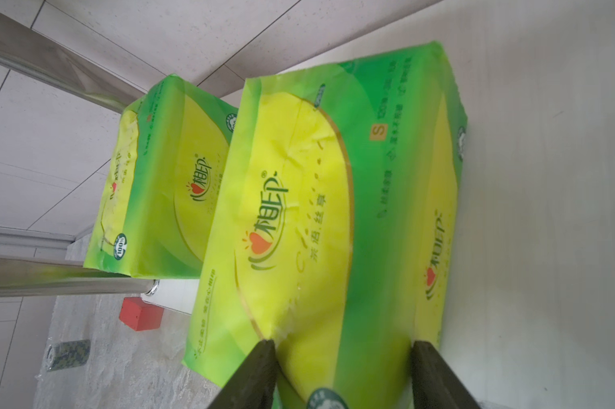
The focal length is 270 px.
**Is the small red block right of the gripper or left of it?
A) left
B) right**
A

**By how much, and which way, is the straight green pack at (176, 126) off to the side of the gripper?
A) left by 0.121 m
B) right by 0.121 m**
A

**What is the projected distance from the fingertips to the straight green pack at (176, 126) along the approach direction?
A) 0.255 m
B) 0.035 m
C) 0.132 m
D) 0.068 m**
C

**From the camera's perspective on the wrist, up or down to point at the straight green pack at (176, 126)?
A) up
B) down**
A

